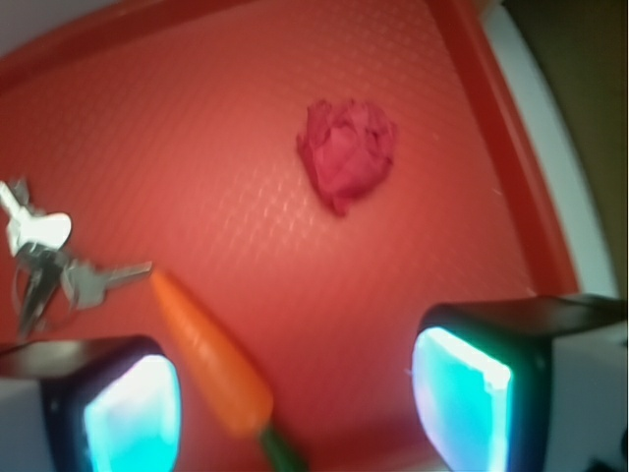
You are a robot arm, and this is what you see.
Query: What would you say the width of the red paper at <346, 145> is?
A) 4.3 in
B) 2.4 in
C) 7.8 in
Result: B) 2.4 in
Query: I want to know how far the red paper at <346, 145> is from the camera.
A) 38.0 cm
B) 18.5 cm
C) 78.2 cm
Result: B) 18.5 cm
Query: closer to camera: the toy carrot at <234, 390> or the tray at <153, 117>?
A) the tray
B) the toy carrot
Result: B) the toy carrot
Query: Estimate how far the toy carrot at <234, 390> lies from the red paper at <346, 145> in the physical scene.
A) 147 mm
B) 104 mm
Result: A) 147 mm
